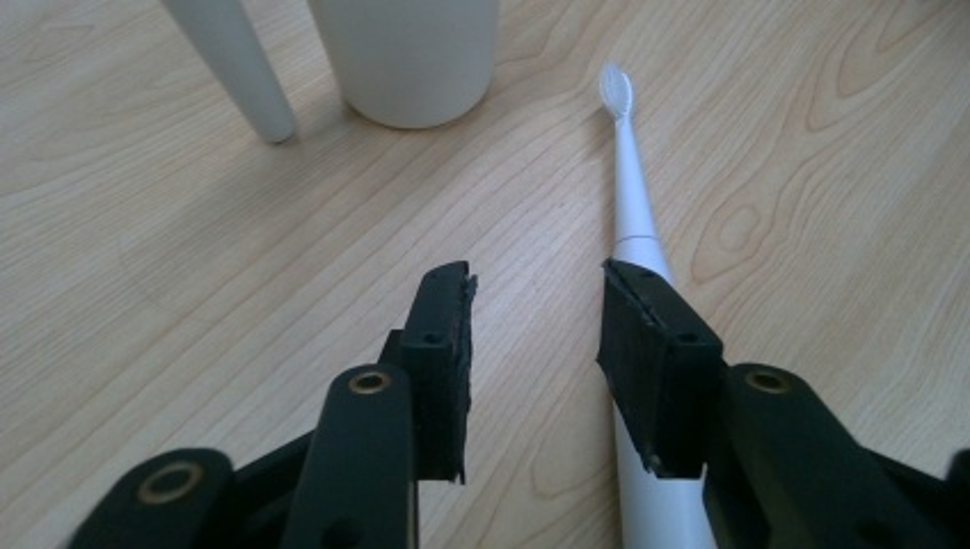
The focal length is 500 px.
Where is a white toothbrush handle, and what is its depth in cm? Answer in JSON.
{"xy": [213, 21], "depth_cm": 15.1}
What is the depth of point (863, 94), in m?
0.231
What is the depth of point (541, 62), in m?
0.233
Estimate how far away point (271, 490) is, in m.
0.065
